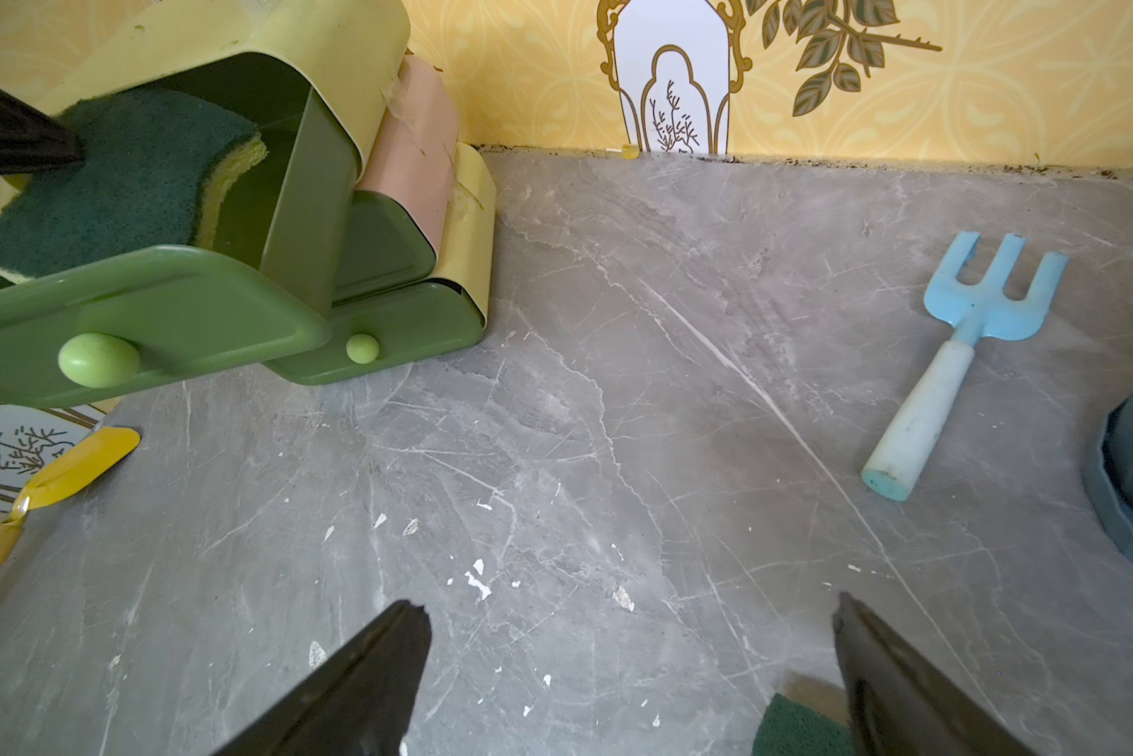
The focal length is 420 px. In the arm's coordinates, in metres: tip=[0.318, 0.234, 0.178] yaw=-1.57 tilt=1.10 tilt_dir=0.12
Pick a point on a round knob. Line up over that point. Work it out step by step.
Round knob: at (362, 348)
Where the gripper would land: (691, 673)
Error right in the image: about -0.250 m
Error up in the image: about 0.211 m
Image right, in the arm's axes = (cos(yaw), sin(yaw)) = (cos(-1.57), sin(-1.57)) = (0.001, -1.000)
Image up, in the arm's axes = (-sin(yaw), cos(yaw)) = (1.000, 0.001)
Move = error right * image right + error up * image up = -0.250 * (0.001, -1.000) + 0.211 * (1.000, 0.001) = (0.211, 0.250) m
Goal = tip + move = (0.318, 0.234) + (0.211, 0.250) = (0.529, 0.484) m
Length of the move = sqrt(0.211^2 + 0.250^2) = 0.327 m
Lined up before moving (within 0.02 m)? 0.327 >= 0.02, so no
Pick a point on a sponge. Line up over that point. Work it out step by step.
Sponge: at (170, 148)
Where the gripper would land: (691, 673)
Error right in the image: about -0.262 m
Error up in the image: about 0.229 m
Image right, in the arm's axes = (cos(yaw), sin(yaw)) = (cos(-1.57), sin(-1.57)) = (0.001, -1.000)
Image up, in the arm's axes = (-sin(yaw), cos(yaw)) = (1.000, 0.001)
Move = error right * image right + error up * image up = -0.262 * (0.001, -1.000) + 0.229 * (1.000, 0.001) = (0.229, 0.262) m
Goal = tip + move = (0.318, 0.234) + (0.229, 0.262) = (0.547, 0.496) m
Length of the move = sqrt(0.229^2 + 0.262^2) = 0.348 m
Lined up before moving (within 0.02 m)? 0.348 >= 0.02, so no
